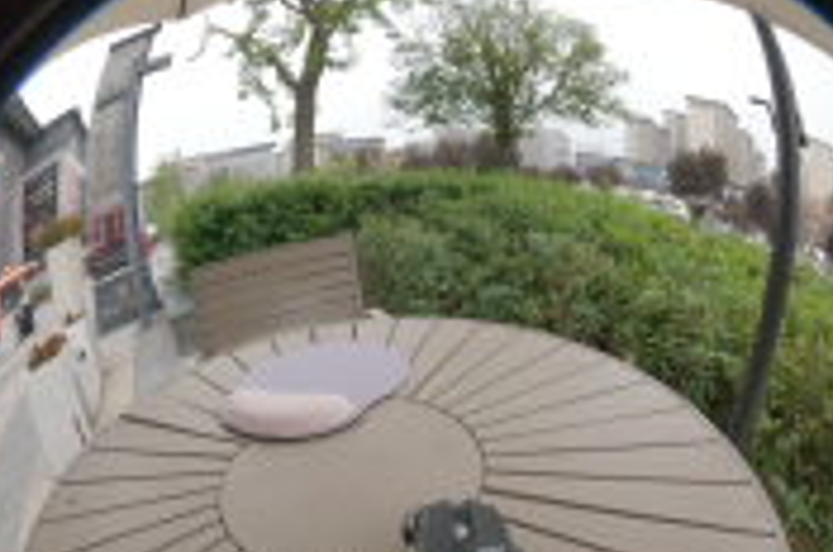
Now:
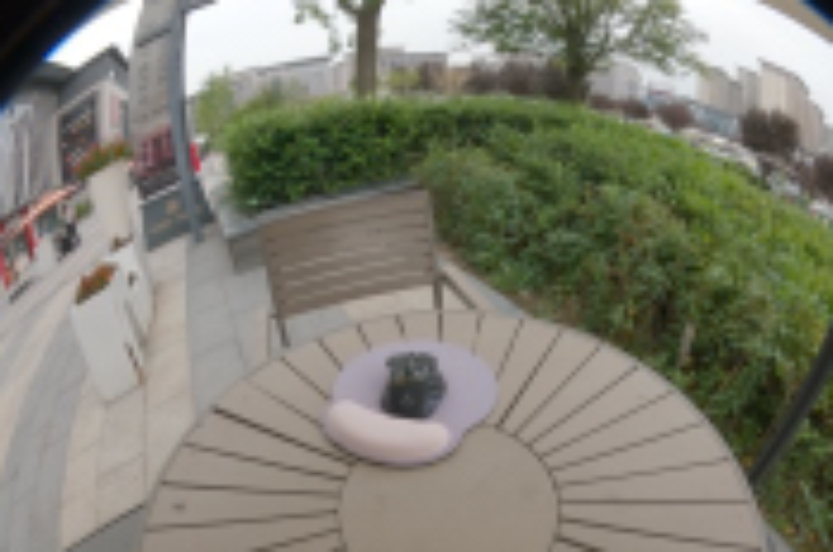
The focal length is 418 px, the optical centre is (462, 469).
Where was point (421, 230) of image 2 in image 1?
[345, 273]
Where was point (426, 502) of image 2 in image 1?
[320, 469]
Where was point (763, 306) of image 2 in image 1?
[701, 315]
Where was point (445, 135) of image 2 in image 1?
[378, 210]
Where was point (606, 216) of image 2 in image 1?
[535, 263]
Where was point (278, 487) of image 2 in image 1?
[165, 473]
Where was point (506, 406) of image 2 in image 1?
[420, 380]
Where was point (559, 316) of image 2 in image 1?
hidden
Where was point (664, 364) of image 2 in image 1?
hidden
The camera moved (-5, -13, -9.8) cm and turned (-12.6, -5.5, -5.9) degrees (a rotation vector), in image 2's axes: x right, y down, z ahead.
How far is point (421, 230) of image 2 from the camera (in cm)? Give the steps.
In image 1: (345, 273)
Lens distortion: too large to triangulate
Depth ≈ 104.0 cm
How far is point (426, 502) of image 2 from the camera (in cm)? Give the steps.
In image 1: (320, 469)
Lens distortion: small
Corrected for the turn = (320, 469) rotated by (12.6, 5.5, 5.9) degrees = (366, 364)
Parallax in y = 364 − 502 = -138 px
Pixels from centre = 364 − 469 = -105 px
Depth = (focal length × move down − pixels from centre × move ahead) ÷ parallax = (418 × (-13) − (-105) × (-9.8)) ÷ (-138) = (-5434 − 1029) ÷ (-138) = -6463 ÷ (-138) = 46.8 cm
